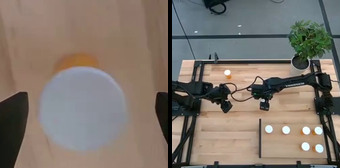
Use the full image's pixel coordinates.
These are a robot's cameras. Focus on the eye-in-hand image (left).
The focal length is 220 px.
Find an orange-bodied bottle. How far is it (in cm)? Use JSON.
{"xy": [82, 105], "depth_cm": 10.9}
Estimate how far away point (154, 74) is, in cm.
17.6
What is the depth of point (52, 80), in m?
0.107
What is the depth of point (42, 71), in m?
0.174
